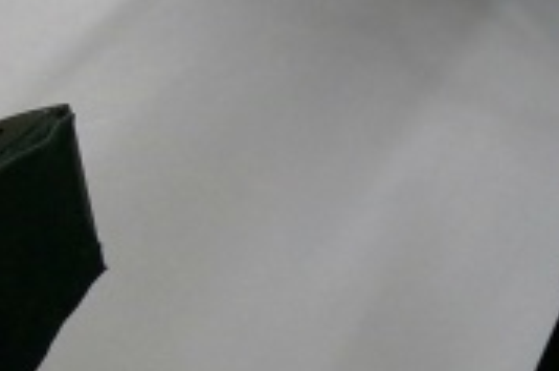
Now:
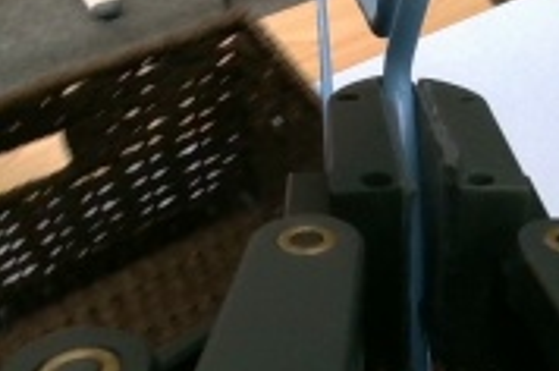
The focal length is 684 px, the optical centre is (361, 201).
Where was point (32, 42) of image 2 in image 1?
out of view
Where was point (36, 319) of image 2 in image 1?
out of view
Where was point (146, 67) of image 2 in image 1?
out of view
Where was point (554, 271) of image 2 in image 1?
on the gripper
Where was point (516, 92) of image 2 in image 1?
out of view
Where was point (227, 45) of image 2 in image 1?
out of view
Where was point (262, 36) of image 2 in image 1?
out of view
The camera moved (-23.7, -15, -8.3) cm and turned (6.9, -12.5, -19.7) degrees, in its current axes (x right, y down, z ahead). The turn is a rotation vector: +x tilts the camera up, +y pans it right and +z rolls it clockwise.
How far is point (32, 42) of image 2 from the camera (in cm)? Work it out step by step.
In image 1: out of view, so can't triangulate
Depth by eye ≈ 140.0 cm
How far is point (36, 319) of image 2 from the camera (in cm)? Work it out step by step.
In image 1: out of view, so can't triangulate
Depth by eye ≈ 32.5 cm
